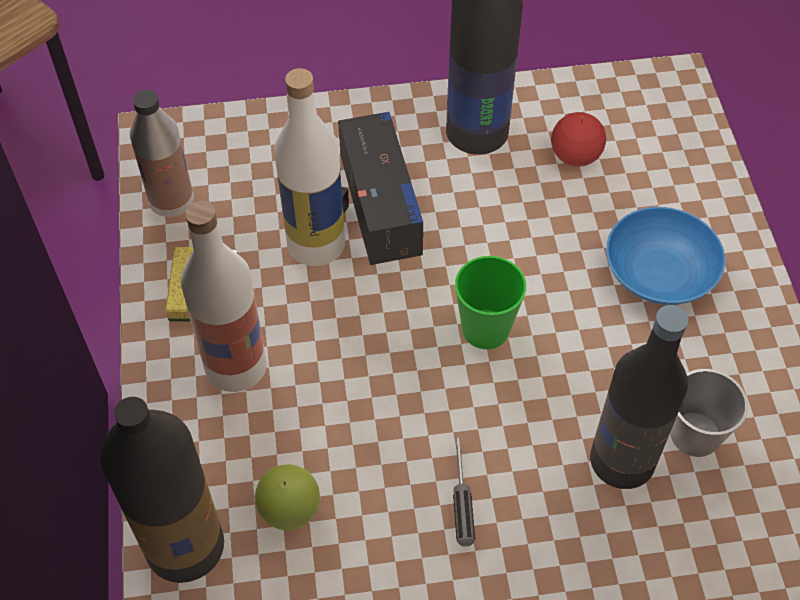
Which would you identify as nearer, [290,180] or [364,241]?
[290,180]

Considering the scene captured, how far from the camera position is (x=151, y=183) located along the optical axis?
150.6 cm

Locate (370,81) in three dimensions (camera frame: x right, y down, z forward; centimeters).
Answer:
(-7.0, -51.7, 278.5)

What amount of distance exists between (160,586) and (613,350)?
0.602 meters

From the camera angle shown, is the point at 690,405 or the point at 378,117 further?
the point at 378,117

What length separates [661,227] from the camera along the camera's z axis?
152.9 centimetres

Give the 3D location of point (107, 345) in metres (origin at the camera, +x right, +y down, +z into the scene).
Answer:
(-0.591, 0.092, 2.381)

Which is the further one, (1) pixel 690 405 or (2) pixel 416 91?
(2) pixel 416 91

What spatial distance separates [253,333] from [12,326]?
0.480 meters

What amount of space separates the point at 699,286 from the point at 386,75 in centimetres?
147.0

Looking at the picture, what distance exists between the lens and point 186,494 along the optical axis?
113.1 centimetres

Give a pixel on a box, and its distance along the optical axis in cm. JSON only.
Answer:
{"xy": [380, 188], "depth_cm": 149.5}

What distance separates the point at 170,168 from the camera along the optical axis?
1.486 metres

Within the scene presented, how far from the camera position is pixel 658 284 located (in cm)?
149.5

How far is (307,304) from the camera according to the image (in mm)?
1484

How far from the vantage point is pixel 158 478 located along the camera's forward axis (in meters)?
1.085

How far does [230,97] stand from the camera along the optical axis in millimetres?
2757

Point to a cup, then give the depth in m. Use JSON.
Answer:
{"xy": [708, 412], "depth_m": 1.383}

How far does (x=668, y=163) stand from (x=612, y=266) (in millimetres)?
228
